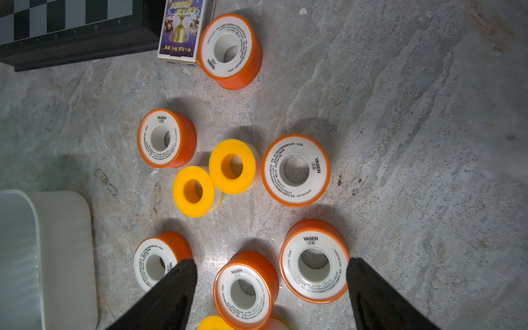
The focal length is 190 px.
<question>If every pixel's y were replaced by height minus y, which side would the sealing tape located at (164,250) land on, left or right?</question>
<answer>left</answer>
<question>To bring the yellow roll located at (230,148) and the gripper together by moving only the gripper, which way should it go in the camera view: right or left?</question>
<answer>left</answer>
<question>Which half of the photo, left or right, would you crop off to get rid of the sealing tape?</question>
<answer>left</answer>
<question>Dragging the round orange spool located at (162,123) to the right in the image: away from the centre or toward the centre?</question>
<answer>toward the centre</answer>
